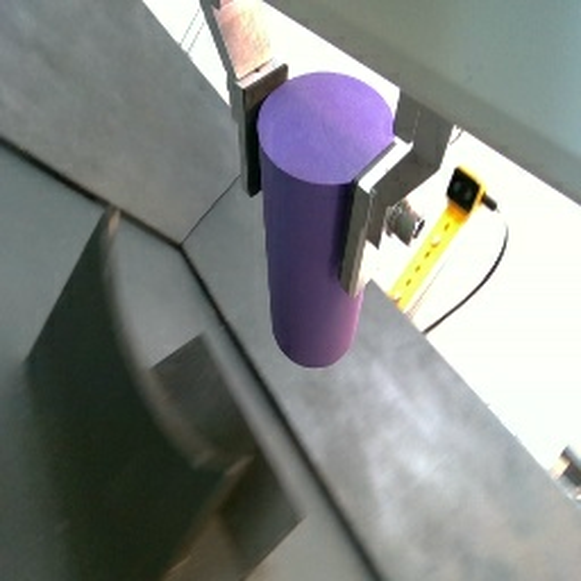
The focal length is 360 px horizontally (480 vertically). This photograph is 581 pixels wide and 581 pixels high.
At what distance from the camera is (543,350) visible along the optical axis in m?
0.448

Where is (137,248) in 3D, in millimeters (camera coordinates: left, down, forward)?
(158, -36, 383)

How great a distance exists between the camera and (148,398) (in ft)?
0.435

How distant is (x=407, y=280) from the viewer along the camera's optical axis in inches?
20.38

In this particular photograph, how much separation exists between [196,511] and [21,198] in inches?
10.61

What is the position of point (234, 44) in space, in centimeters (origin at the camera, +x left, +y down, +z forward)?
(1.7, -6.6, 12.5)

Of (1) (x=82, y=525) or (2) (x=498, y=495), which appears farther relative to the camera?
(2) (x=498, y=495)

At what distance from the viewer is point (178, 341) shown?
1.031 feet

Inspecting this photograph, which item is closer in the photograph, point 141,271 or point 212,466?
point 212,466

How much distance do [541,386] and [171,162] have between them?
51.3cm

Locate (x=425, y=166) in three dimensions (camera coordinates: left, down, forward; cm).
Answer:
(-3.9, -2.6, 9.7)

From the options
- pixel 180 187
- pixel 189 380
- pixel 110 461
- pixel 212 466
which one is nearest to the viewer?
pixel 212 466

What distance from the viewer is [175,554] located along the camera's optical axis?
114mm

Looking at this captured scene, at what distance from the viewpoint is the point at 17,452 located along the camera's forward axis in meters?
0.148

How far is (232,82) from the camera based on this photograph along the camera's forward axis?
13.2 centimetres

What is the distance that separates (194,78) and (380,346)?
376mm

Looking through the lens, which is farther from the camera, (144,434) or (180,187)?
(180,187)

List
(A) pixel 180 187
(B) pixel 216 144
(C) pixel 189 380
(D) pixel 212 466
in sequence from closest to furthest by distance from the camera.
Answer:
1. (D) pixel 212 466
2. (C) pixel 189 380
3. (A) pixel 180 187
4. (B) pixel 216 144

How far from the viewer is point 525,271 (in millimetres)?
477

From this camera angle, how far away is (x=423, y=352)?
415 millimetres

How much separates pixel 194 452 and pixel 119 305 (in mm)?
68

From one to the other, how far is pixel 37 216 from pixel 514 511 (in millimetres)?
453

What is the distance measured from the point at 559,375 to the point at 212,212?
47.9 centimetres
